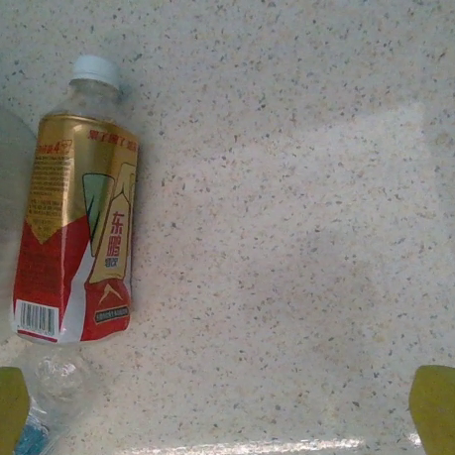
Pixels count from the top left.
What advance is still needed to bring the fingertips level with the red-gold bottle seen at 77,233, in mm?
137 millimetres
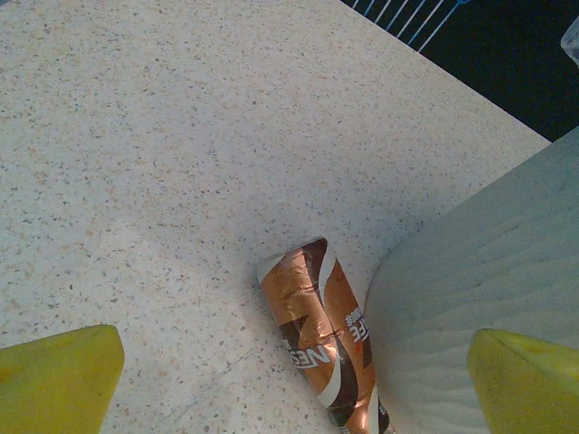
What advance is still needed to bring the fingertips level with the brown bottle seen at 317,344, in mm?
97 millimetres
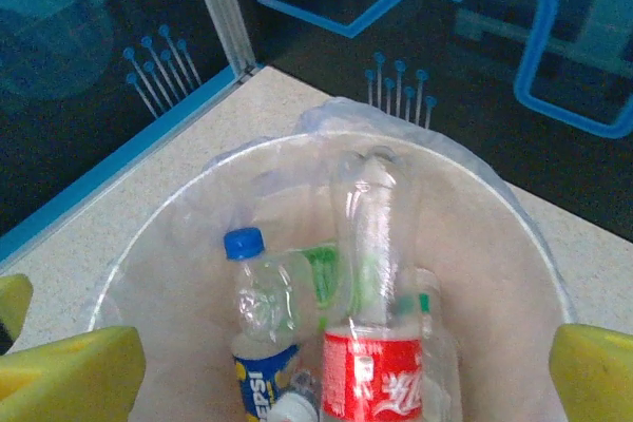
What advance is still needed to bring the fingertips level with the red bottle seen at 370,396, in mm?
89 millimetres
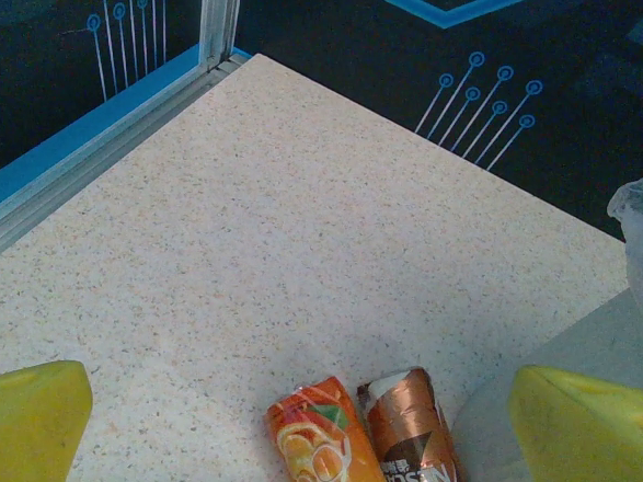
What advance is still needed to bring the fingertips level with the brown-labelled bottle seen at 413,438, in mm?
126 millimetres
